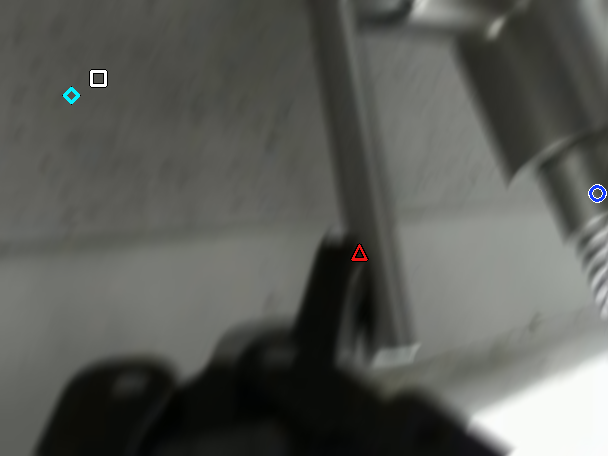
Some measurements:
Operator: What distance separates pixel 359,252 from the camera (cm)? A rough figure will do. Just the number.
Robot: 15
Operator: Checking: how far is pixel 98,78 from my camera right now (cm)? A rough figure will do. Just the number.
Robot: 21
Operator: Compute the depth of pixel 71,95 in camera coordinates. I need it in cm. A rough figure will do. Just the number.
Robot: 20
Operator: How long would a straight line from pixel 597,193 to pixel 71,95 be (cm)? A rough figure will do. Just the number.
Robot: 13
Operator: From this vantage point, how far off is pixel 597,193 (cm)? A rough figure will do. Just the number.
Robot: 21
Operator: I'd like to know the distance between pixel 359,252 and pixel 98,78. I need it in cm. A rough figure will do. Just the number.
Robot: 9
